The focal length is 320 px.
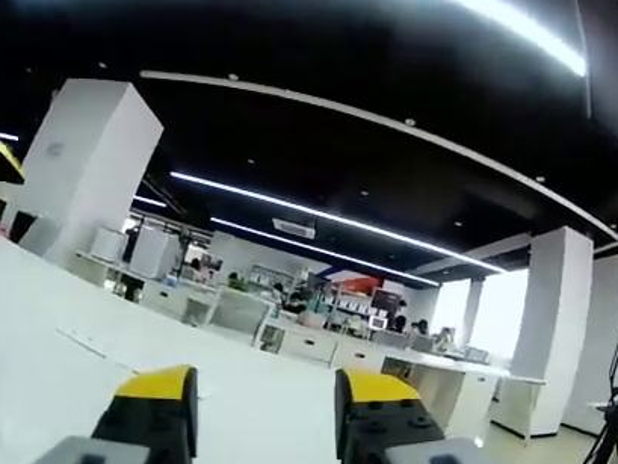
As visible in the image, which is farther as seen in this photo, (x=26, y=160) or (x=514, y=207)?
(x=514, y=207)

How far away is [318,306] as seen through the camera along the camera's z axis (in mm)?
4362

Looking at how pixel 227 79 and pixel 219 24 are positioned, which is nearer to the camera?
pixel 219 24

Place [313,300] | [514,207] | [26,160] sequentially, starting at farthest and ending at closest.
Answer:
1. [313,300]
2. [514,207]
3. [26,160]

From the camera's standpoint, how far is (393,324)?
13.975 feet

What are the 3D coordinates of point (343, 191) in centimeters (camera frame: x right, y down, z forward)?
(45.5, -52.5, 410.6)

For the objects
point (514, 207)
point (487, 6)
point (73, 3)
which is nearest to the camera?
point (487, 6)

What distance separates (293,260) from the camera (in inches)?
178.20

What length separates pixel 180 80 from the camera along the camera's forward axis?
8.828ft

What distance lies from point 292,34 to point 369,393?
7.980ft

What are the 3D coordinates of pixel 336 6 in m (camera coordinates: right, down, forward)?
(0.226, -1.457, 1.702)

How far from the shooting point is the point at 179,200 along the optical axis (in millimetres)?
4609

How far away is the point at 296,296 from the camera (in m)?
4.402

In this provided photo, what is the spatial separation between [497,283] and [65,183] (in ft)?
20.527

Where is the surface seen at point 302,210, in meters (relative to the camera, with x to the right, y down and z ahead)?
(-0.082, -0.300, 4.544)

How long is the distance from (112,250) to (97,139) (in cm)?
111.1

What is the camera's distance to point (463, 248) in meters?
4.772

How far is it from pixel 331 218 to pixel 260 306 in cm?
260.5

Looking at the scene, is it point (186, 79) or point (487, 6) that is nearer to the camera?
point (487, 6)

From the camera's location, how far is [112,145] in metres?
2.708

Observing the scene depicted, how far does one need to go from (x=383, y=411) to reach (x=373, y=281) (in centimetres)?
464.6

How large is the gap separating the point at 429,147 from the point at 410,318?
9.087 feet

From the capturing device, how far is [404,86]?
2.254 meters
